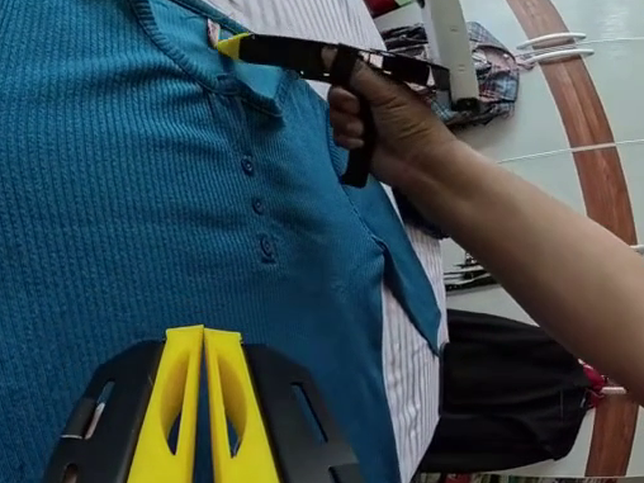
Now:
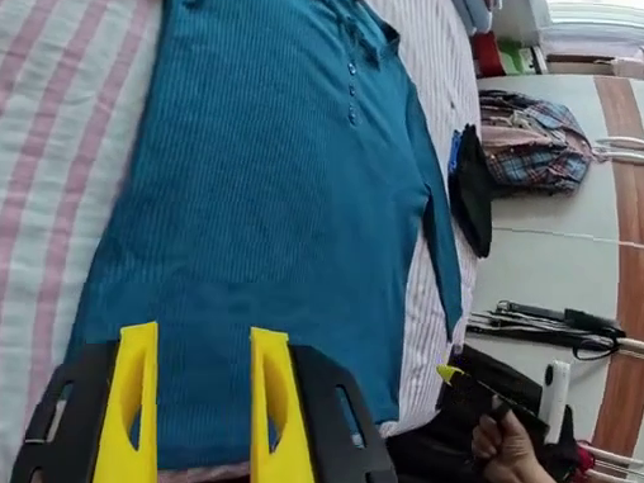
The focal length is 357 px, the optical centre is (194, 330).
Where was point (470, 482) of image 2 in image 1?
[493, 439]
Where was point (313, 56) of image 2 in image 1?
[182, 207]
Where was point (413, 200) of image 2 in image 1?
[369, 272]
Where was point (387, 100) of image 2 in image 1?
[304, 164]
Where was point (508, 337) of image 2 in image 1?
[485, 285]
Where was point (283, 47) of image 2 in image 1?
[125, 243]
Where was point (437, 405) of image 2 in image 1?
[439, 411]
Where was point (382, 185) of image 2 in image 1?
[328, 299]
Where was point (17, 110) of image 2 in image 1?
out of view
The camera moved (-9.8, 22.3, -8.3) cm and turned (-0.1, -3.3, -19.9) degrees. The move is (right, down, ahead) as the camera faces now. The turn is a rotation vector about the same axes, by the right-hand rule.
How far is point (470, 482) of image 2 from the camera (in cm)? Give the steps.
In image 1: (493, 439)
Lens distortion: too large to triangulate
Depth ≈ 113.7 cm
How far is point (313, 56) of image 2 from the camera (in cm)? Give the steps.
In image 1: (182, 207)
Lens distortion: too large to triangulate
Depth ≈ 31.2 cm
